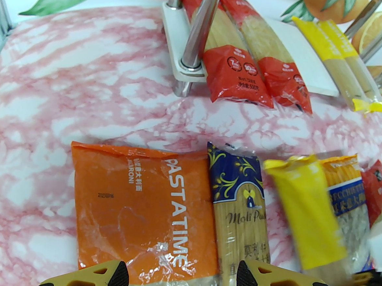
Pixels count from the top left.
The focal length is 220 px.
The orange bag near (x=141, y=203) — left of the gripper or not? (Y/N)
Y

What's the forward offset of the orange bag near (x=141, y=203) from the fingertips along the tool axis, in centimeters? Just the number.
11.1

